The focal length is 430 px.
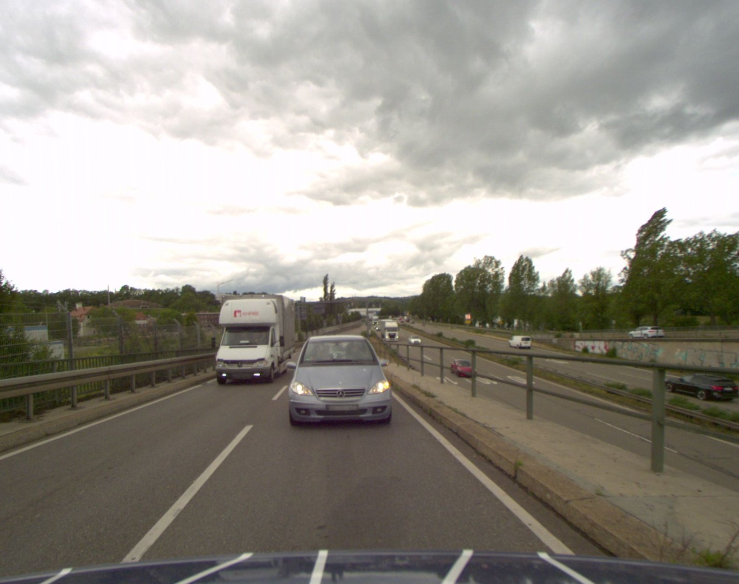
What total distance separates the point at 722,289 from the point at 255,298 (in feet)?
179

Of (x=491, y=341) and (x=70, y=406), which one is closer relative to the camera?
(x=70, y=406)

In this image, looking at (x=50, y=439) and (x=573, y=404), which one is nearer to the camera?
(x=50, y=439)

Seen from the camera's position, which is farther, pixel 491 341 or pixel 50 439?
pixel 491 341

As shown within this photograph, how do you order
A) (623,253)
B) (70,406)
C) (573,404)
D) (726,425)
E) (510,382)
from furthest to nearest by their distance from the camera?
(623,253), (510,382), (573,404), (726,425), (70,406)

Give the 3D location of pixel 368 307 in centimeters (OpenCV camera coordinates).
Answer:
(-84, 279, 6959)

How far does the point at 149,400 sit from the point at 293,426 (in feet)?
18.5

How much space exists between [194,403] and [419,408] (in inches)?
226

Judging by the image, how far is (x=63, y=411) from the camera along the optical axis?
834 centimetres

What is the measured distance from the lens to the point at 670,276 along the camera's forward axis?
58.0 metres

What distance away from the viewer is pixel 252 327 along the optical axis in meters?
14.6

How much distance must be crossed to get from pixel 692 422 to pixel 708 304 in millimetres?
32955

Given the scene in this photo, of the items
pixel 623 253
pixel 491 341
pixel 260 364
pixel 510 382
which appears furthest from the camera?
pixel 491 341

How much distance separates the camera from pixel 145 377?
1280cm

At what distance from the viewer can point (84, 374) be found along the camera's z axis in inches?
373

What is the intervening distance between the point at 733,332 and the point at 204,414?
5631 cm

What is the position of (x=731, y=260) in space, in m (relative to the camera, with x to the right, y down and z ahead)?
(37.30, -2.82, 50.10)

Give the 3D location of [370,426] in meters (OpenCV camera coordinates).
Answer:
(-0.04, 2.23, 6.90)

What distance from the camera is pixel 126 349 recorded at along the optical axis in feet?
39.4

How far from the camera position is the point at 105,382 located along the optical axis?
9.09 meters

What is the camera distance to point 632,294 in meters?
66.7

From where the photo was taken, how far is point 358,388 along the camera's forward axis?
7.07 m

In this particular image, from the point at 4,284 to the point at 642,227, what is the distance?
8374 cm
